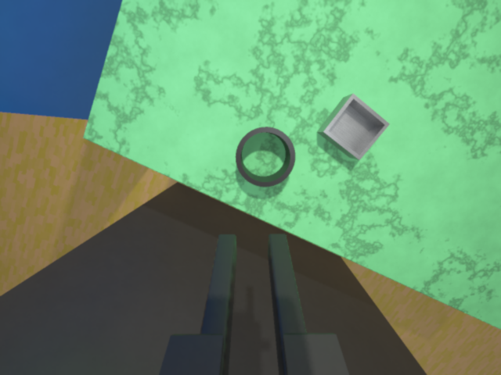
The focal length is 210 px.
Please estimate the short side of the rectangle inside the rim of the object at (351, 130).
57 millimeters.
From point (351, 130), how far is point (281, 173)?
140 millimeters.
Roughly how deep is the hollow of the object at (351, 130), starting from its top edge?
30 millimeters.
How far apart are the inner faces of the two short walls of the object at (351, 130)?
64 millimeters.
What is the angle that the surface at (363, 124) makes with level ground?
1°.
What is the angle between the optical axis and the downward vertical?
14°.
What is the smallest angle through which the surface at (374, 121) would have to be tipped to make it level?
87°.
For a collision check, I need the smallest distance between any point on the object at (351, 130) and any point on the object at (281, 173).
51 millimeters.
